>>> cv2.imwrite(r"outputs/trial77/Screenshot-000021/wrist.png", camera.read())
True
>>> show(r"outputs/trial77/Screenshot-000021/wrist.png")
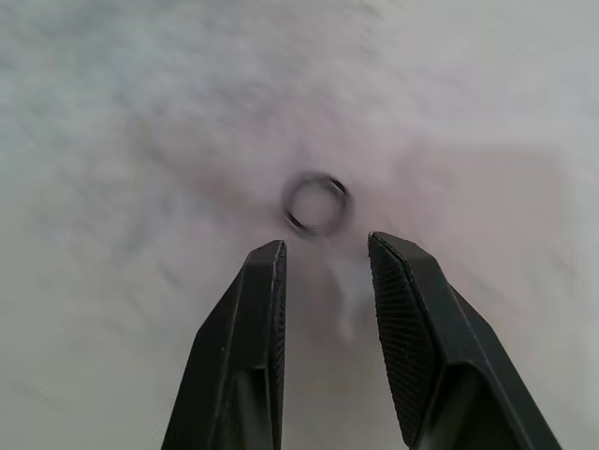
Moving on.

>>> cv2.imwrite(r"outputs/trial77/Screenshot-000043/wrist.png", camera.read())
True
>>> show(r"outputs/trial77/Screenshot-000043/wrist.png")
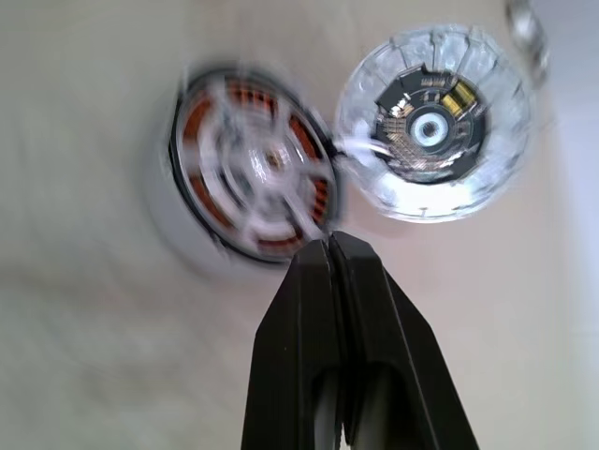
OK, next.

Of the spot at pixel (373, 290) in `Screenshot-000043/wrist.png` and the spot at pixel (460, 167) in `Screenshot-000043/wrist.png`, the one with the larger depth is the spot at pixel (460, 167) in `Screenshot-000043/wrist.png`.
